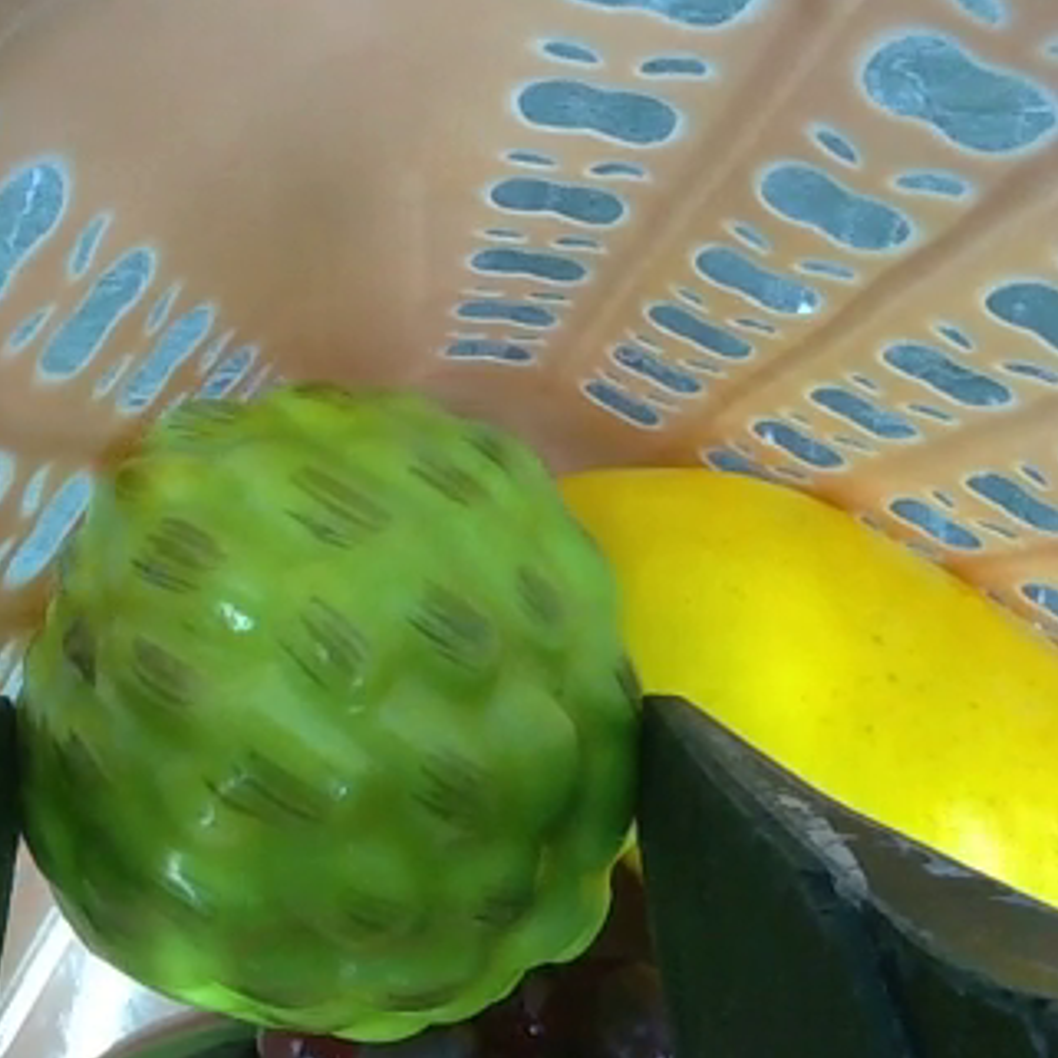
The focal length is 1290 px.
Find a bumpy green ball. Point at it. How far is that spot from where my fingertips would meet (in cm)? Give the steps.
Where the fingertips would meet: at (326, 728), depth: about 14.9 cm
Bumpy green ball: at (331, 697), depth: about 11.8 cm
Forward = object depth - fingertip depth = 11.8 - 14.9 = -3.1 cm
Right of the fingertips: about 0.1 cm
Down from the fingertips: about -0.7 cm
Distance = sqrt(forward^2 + right^2 + down^2) = sqrt((-3.1)^2 + 0.1^2 + (-0.7)^2) = 3.2 cm
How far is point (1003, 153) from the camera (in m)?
0.093
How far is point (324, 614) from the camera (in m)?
0.119
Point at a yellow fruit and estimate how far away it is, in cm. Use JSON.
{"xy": [901, 693], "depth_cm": 16.4}
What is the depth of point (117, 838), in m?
0.124
